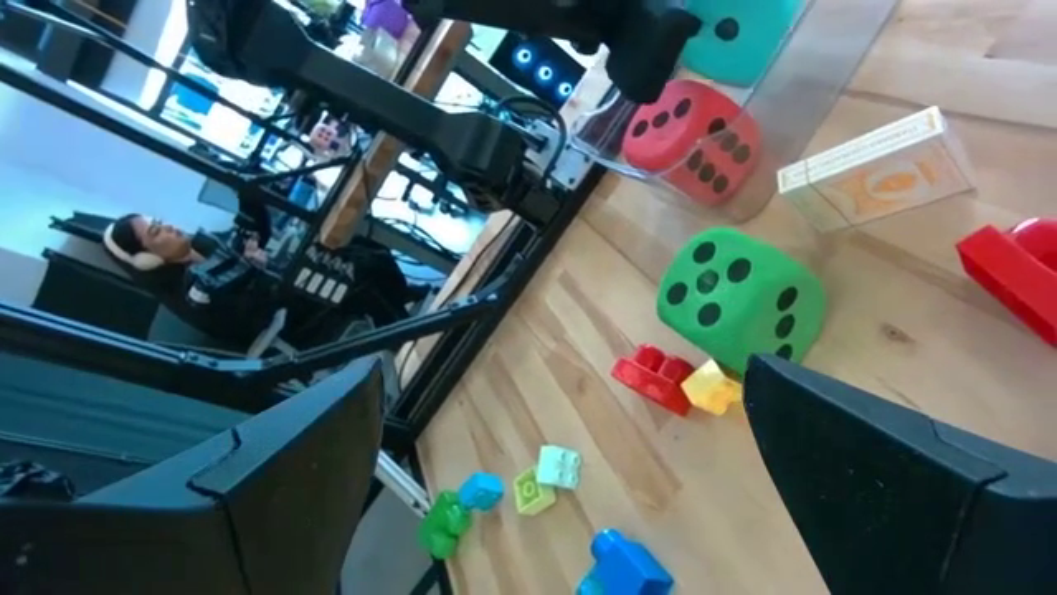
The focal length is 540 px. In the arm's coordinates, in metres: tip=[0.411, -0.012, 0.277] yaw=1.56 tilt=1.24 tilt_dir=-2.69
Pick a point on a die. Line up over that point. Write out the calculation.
Die: at (739, 296)
Going straight down, the gripper lands at: (1032, 563)
Error right in the picture ≈ -0.058 m
Error up in the picture ≈ 0.149 m
Picture right, in the arm's axes = (cos(yaw), sin(yaw)) = (cos(1.56), sin(1.56)) = (0.011, 1.000)
Picture up, in the arm's axes = (-sin(yaw), cos(yaw)) = (-1.000, 0.011)
Move = error right · picture right + error up · picture up = -0.058 · (0.011, 1.000) + 0.149 · (-1.000, 0.011) = (-0.150, -0.056) m
Goal = tip + move = (0.411, -0.012) + (-0.150, -0.056) = (0.261, -0.068) m
Length of the move = √((-0.150)² + (-0.056)²) = 0.160 m
Lined up before moving (within 0.02 m)? 0.160 ≥ 0.02, so no
